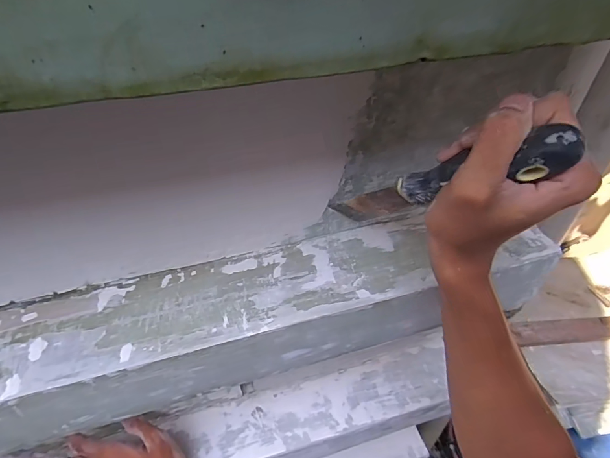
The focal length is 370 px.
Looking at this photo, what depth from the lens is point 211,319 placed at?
0.30m

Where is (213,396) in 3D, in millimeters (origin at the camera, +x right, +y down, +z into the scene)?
(-125, 228, 505)

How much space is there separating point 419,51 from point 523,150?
0.247 ft

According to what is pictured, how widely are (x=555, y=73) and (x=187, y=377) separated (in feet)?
1.31

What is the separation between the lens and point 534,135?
18.5cm

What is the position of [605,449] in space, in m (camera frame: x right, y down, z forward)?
(0.704, 0.518, 0.893)

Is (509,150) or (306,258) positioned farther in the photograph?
(306,258)

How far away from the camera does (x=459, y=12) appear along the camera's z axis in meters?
0.16

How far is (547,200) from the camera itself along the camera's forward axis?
201 millimetres

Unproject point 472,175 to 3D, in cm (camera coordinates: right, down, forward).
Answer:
(8.5, -2.7, 19.4)

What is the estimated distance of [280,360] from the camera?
32.9cm

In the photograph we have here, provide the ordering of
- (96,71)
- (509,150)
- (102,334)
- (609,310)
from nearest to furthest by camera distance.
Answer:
(96,71) → (509,150) → (102,334) → (609,310)

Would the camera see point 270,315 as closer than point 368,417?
Yes

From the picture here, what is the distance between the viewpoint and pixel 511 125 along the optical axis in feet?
0.60

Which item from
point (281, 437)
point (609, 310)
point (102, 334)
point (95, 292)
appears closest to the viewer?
point (102, 334)

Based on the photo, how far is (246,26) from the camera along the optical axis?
0.14m

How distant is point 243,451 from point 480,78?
19.70 inches

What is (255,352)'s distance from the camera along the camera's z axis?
0.31m

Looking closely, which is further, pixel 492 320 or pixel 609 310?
pixel 609 310

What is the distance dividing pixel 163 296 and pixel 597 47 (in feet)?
1.38

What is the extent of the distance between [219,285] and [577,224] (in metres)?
1.13

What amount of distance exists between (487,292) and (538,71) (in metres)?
0.20

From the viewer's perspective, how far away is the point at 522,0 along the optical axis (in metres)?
0.16
